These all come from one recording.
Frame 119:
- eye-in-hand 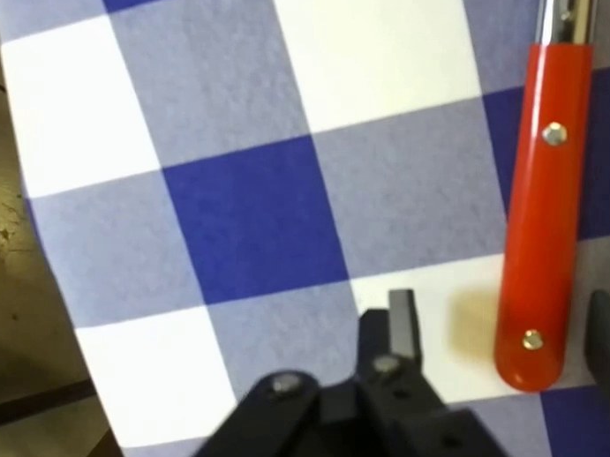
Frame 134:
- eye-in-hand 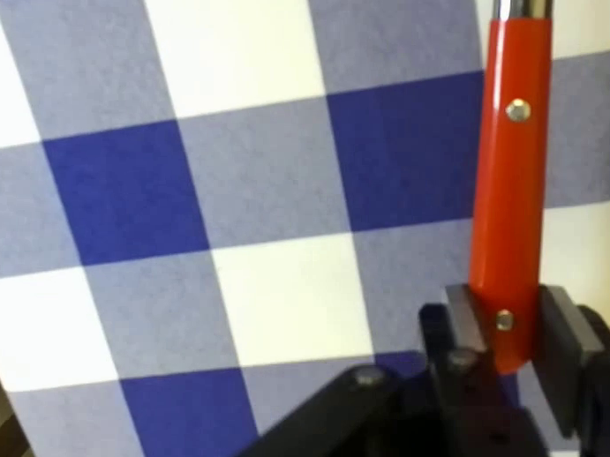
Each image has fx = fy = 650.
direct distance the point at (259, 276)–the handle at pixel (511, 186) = 91 millimetres
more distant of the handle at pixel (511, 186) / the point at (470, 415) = the handle at pixel (511, 186)
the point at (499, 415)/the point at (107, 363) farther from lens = the point at (107, 363)
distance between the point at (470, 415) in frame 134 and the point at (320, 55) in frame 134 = 115 millimetres
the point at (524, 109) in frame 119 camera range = 150 millimetres
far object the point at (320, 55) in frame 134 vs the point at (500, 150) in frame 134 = the point at (320, 55) in frame 134
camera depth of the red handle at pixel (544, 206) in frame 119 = 150 millimetres
